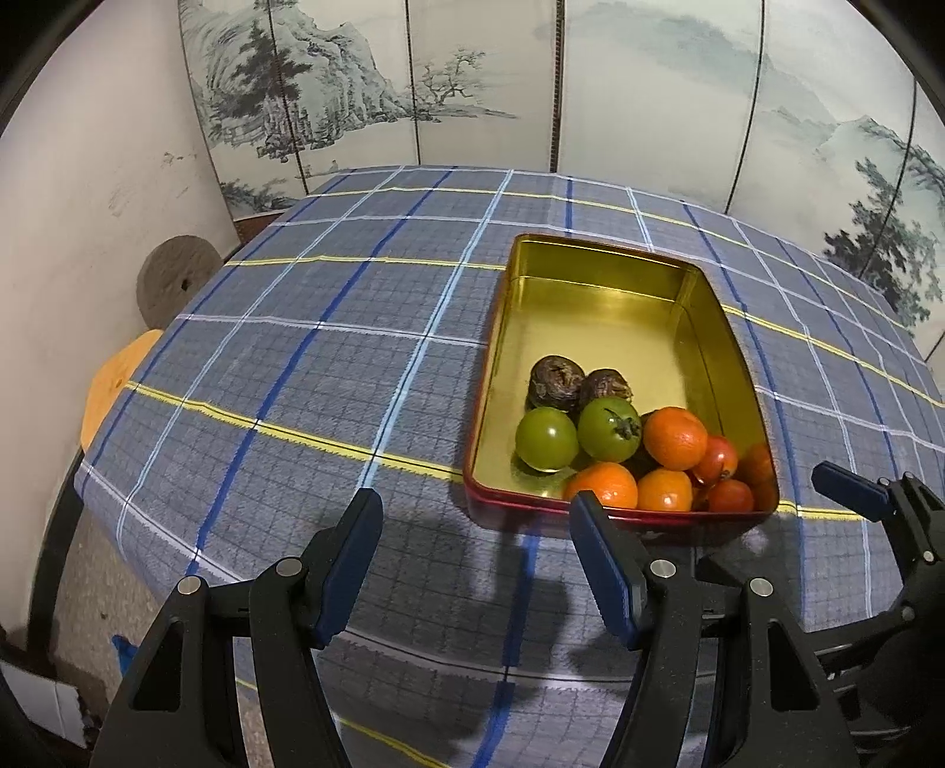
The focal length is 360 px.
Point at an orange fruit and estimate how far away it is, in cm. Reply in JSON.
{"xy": [612, 481], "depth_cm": 16.9}
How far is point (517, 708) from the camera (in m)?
0.13
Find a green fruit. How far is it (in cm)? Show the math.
Pixel: (546, 436)
Opposite edges: (547, 407), (547, 471)
Size in pixels = 471 - 407 = 64 px
Physical size ≈ 3.5 cm
Distance = focal length * physical size / size in pixels = 360 * 3.5 / 64 = 19.7 cm
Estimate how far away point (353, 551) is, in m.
0.09
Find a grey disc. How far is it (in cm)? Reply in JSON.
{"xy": [178, 267], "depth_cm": 105.7}
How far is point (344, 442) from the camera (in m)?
0.23
